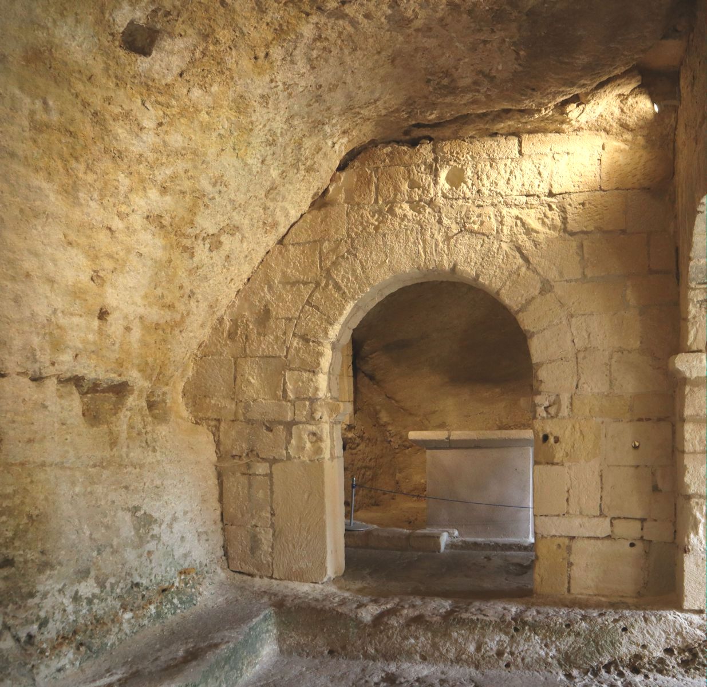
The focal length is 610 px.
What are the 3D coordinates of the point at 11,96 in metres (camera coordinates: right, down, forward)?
(-1.39, -1.00, 2.48)

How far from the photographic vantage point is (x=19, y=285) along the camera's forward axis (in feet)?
9.31

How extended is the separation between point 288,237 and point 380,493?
5138 millimetres

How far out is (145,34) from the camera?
2.76 meters

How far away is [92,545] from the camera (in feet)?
10.7

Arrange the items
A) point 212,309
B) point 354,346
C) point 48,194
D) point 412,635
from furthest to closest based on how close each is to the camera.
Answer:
point 354,346 → point 212,309 → point 412,635 → point 48,194

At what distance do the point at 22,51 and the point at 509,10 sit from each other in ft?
7.26

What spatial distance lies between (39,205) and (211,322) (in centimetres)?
170

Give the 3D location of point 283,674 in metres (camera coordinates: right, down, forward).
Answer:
(-0.39, 1.86, 3.45)

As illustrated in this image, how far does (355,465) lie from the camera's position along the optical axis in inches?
344

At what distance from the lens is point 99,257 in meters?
3.23

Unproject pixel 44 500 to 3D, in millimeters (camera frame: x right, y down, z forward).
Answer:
(-1536, 782, 3045)

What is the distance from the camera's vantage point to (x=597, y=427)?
143 inches

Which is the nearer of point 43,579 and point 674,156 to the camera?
point 43,579

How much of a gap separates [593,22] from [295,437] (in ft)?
9.73

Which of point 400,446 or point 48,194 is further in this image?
point 400,446

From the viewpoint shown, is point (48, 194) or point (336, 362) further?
point (336, 362)

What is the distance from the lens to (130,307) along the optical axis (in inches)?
141

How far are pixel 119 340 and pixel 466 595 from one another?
2.67 m

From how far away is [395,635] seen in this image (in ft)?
11.5

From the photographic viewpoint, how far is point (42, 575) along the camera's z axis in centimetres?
296

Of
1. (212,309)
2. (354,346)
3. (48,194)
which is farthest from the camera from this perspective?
(354,346)

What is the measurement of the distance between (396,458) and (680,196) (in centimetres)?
597
